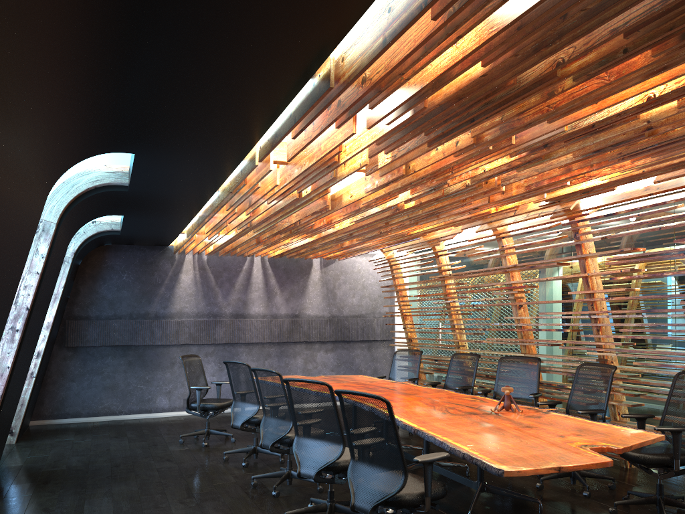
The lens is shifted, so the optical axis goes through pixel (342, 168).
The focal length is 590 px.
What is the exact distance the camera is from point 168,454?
7.31 m

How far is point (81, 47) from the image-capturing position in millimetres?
3051

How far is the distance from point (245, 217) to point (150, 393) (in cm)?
493

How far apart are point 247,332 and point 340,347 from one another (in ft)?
6.42

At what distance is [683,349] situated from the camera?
6503 millimetres

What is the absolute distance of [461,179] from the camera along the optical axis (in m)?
5.48

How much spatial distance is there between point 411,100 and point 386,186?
2.10 meters

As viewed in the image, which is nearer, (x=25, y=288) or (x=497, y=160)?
(x=497, y=160)

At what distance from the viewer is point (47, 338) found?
8545 mm

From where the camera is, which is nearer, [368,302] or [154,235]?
[154,235]

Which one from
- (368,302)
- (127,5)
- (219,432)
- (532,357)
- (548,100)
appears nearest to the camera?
(127,5)

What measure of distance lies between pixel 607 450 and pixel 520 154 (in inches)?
85.5

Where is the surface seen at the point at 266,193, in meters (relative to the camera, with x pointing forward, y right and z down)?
(5.98, -0.77, 0.25)

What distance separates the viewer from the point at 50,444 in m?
7.99

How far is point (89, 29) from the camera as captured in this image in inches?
115

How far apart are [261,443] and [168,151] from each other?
299 centimetres

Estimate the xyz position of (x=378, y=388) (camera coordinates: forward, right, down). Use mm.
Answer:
(7429, 462, 2779)

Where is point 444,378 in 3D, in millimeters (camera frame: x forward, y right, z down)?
(10877, 1891, 3883)

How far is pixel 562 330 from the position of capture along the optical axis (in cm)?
679

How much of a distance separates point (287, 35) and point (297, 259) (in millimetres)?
9196

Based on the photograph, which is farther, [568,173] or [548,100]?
[568,173]

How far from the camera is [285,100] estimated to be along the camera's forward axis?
3.94 metres

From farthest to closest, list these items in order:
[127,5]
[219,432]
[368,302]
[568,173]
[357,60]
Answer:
[368,302]
[219,432]
[568,173]
[357,60]
[127,5]
